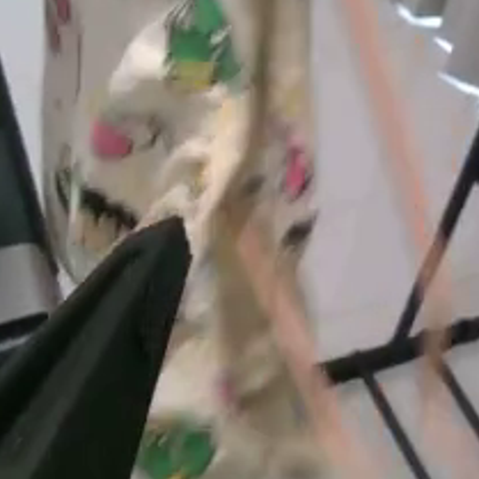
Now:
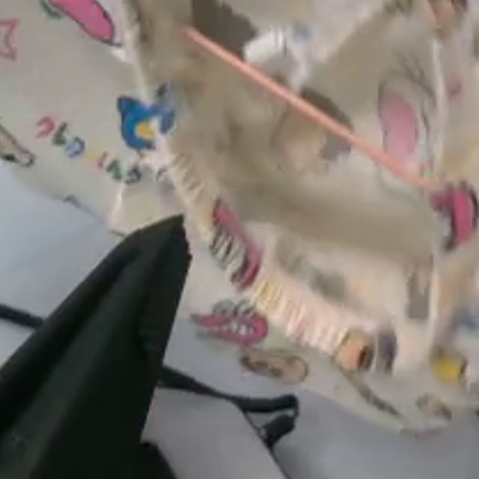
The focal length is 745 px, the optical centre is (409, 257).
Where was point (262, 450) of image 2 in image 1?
out of view
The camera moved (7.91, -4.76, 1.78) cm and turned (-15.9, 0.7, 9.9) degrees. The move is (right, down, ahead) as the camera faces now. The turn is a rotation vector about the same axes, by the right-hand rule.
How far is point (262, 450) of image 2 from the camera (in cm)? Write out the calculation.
In image 1: out of view, so can't triangulate
Estimated depth: about 85.4 cm
